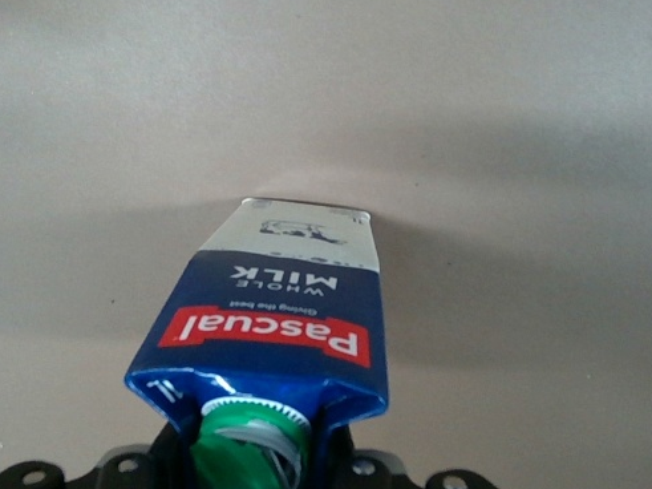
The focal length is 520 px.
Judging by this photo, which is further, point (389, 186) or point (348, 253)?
point (389, 186)

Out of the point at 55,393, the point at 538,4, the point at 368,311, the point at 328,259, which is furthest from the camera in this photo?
the point at 55,393

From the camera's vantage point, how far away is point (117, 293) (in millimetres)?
330

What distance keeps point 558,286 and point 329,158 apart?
0.520 ft

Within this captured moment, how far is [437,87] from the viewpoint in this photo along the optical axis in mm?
290

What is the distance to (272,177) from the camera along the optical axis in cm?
30.6

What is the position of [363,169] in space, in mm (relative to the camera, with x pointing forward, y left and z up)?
(304, -21, 44)

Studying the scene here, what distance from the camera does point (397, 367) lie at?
33.8 cm

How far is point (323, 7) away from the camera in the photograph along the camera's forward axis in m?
0.280

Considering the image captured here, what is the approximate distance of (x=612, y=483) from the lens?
0.357 meters

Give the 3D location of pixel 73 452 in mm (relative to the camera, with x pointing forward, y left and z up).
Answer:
(367, 187, -154)

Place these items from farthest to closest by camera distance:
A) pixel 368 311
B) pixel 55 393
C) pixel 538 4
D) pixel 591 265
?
pixel 55 393 → pixel 591 265 → pixel 538 4 → pixel 368 311

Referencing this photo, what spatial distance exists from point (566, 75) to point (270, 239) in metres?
0.191

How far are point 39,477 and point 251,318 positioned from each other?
0.064 meters

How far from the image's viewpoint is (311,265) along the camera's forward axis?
0.193 meters

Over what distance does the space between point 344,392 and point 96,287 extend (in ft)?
0.855

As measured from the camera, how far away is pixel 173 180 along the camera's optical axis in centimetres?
30.8

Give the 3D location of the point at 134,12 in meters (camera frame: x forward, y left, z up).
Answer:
(0.283, 0.108, 0.130)

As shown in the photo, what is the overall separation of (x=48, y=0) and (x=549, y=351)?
0.366m

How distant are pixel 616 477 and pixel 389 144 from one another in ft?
0.897

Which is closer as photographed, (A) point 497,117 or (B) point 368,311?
(B) point 368,311

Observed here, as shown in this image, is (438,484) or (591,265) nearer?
(438,484)

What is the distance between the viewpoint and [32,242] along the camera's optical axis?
1.057 feet
